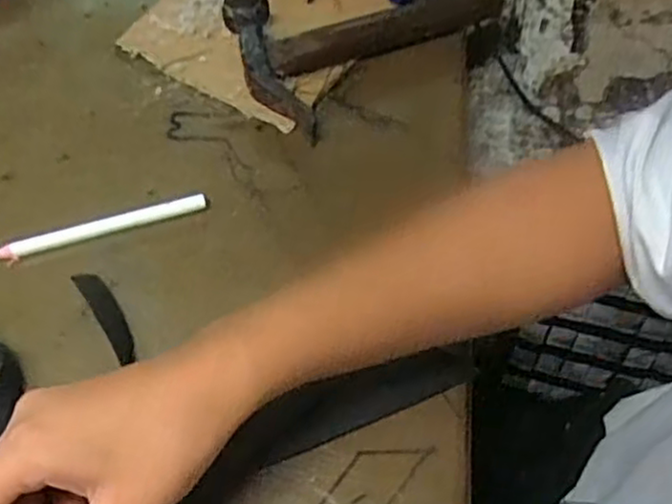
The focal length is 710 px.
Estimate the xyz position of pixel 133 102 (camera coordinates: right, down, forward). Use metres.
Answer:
(-0.142, -0.100, 0.507)

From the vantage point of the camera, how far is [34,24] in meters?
0.55

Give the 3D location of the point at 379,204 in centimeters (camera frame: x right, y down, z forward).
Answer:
(2.6, -2.7, 46.2)

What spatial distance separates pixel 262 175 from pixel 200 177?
0.04 metres

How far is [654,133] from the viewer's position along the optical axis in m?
0.33

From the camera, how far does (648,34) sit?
50.9 cm

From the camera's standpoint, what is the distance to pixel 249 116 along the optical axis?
0.50 metres

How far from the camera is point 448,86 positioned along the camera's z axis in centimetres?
51.4

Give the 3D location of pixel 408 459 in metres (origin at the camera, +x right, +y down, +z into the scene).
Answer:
(0.036, 0.107, 0.354)

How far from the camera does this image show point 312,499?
34.2 centimetres

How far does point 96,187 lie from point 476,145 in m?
0.33

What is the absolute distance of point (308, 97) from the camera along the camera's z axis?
19.91 inches

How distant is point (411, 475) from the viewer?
0.35m

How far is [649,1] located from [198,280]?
334 millimetres

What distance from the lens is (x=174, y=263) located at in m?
0.43

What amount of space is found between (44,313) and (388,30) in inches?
11.73
